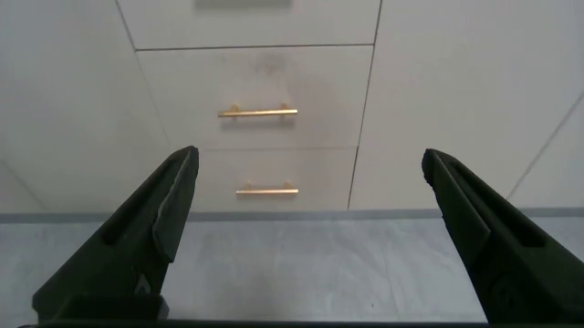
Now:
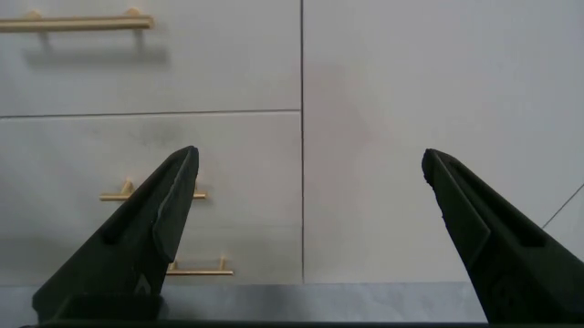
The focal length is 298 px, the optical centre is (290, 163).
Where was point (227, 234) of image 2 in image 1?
[299, 159]
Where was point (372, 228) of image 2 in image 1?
[408, 154]
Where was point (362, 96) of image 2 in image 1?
[416, 38]
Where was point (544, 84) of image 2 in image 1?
[532, 30]
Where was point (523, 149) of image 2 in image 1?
[519, 83]
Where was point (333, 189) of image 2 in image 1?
[385, 115]
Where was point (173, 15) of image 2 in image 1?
out of view
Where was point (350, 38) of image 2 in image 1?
out of view
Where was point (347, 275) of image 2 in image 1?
[381, 207]
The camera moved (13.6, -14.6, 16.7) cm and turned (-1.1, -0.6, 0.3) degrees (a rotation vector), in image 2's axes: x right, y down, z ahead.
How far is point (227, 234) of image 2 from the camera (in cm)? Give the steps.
Match in image 1: (299, 159)
Lens distortion: small
Without the rotation = (299, 159) rotated by (1.1, 0.6, -0.3) degrees = (302, 153)
Shift in y = 153 − 234 = -81 px
Pixels from centre = 153 − 163 = -10 px
Depth = (focal length × move down − pixels from centre × move ahead) ÷ shift = (298 × (-14.6) − (-10) × 16.7) ÷ (-81) = (-4350.8 − (-167)) ÷ (-81) = -4183.8 ÷ (-81) = 51.7 cm
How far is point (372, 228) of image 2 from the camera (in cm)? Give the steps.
Match in image 1: (408, 154)
Lens distortion: small
Without the rotation = (408, 154) rotated by (1.1, 0.6, -0.3) degrees = (412, 148)
Shift in y = 148 − 228 = -80 px
Pixels from centre = 148 − 163 = -15 px
Depth = (focal length × move down − pixels from centre × move ahead) ÷ shift = (298 × (-14.6) − (-15) × 16.7) ÷ (-80) = (-4350.8 − (-250.5)) ÷ (-80) = -4100.3 ÷ (-80) = 51.3 cm
